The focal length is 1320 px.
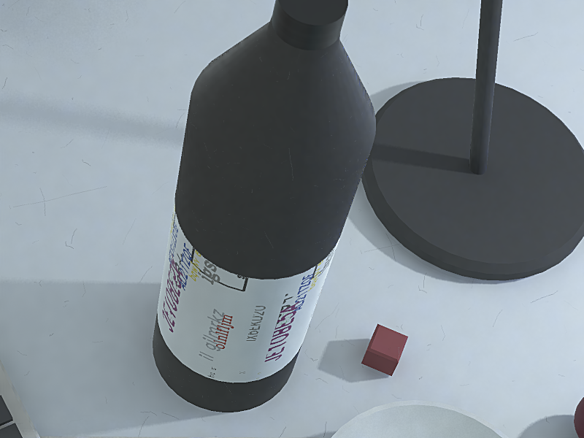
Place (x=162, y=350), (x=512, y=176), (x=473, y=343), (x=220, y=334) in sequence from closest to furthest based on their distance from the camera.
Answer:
(x=220, y=334) → (x=162, y=350) → (x=473, y=343) → (x=512, y=176)

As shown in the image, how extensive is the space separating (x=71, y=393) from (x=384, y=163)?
259 mm

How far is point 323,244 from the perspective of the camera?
64.5cm

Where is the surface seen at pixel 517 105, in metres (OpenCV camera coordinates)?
(0.159, -0.080, 0.925)

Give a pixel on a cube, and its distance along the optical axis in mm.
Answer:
[385,350], 797 mm

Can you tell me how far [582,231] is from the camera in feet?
2.88

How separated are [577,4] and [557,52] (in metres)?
0.06

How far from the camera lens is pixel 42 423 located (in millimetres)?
757

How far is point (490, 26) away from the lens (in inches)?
29.26

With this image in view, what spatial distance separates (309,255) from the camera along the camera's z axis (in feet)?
2.11

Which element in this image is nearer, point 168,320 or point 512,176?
point 168,320

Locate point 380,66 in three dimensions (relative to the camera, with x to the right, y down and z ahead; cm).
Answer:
(6.4, -11.0, 94.9)

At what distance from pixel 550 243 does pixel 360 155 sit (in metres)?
0.30

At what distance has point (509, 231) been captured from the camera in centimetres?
86.4

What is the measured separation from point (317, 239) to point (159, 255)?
8.66 inches

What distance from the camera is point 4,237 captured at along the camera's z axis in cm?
82.1

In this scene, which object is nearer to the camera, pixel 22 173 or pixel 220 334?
pixel 220 334

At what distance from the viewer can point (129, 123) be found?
88.5 centimetres
